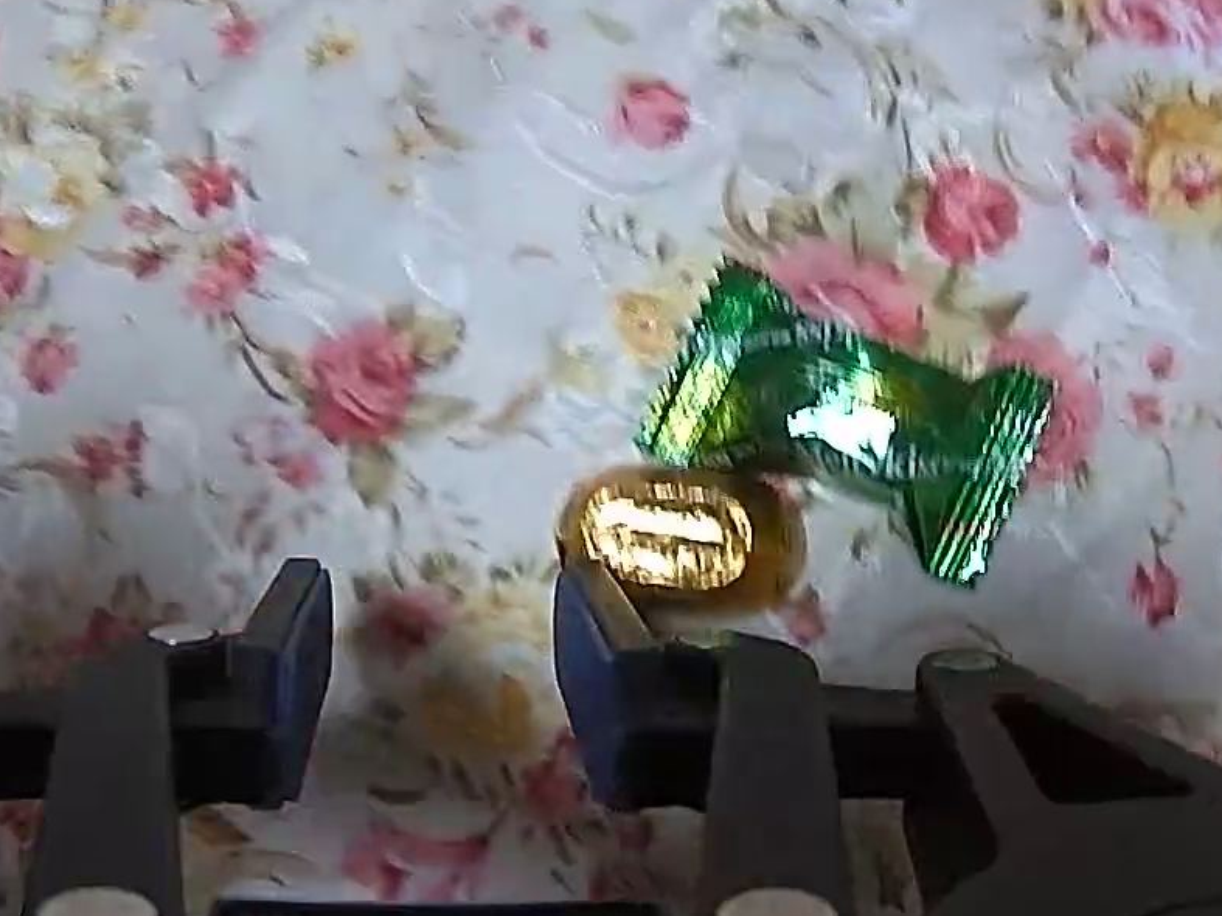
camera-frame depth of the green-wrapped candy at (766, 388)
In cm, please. 17.2 centimeters
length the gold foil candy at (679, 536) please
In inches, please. 1.5 inches
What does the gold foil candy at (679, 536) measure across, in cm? 2.2 centimeters
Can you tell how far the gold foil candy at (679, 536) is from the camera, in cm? 17.1 centimeters
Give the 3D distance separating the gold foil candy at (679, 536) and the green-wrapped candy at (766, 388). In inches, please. 1.0 inches
